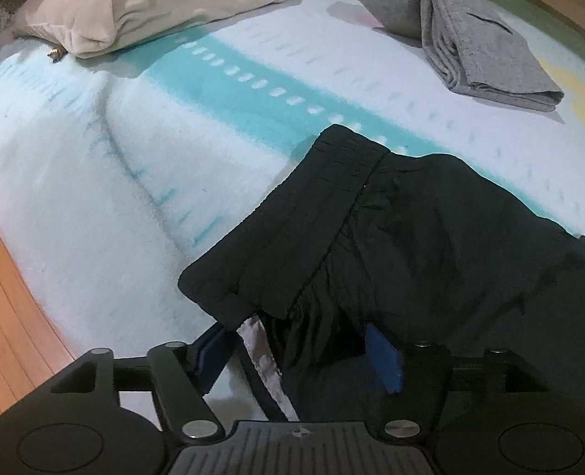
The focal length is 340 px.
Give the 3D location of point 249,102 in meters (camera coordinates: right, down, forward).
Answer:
(-0.034, -0.108, 0.258)

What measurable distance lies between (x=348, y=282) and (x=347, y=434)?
3.55 inches

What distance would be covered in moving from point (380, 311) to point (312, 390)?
0.044 m

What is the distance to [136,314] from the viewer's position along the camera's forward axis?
158 millimetres

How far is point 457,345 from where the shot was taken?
0.131 m

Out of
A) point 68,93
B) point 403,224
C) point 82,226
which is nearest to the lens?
point 403,224

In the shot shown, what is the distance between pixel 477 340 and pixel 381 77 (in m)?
0.273

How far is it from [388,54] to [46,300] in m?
0.404

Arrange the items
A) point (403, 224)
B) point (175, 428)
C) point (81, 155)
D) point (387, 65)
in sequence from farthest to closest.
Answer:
point (387, 65) > point (81, 155) > point (403, 224) > point (175, 428)

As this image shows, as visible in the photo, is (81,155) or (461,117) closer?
(81,155)

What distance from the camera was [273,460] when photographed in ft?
0.171

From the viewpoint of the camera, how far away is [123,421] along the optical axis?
0.188ft

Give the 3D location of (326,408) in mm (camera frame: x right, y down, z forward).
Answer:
(14, 71, 130)

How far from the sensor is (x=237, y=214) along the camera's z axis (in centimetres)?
19.3

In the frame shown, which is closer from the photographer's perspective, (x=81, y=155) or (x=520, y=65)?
(x=81, y=155)

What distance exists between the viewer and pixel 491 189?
0.166 metres

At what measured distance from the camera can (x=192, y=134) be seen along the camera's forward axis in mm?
229

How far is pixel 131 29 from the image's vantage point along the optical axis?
0.879 ft

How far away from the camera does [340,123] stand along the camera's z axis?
0.837ft

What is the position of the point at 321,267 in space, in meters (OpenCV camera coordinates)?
(0.013, 0.013, 0.149)

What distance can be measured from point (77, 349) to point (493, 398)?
18.8cm

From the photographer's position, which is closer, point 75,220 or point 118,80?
point 75,220

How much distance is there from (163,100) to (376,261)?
21.2 centimetres
